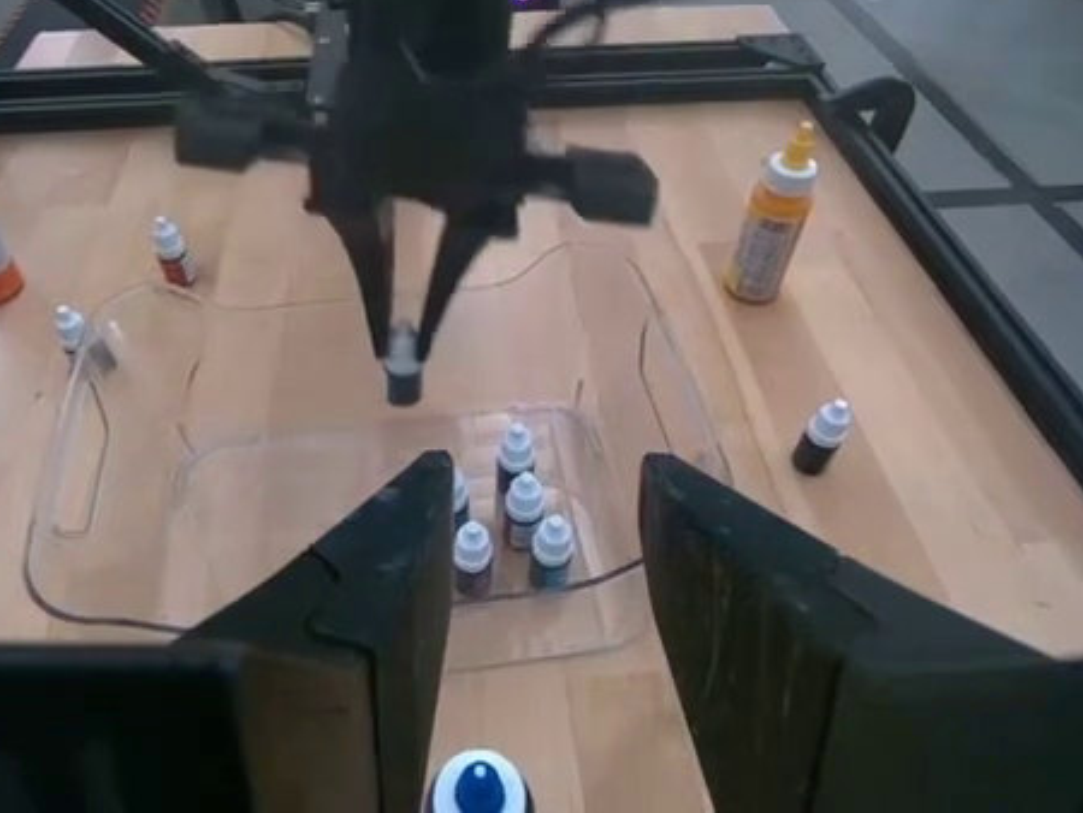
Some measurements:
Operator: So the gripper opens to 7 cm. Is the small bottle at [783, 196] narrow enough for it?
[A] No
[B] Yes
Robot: B
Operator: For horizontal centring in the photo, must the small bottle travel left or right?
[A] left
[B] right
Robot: A
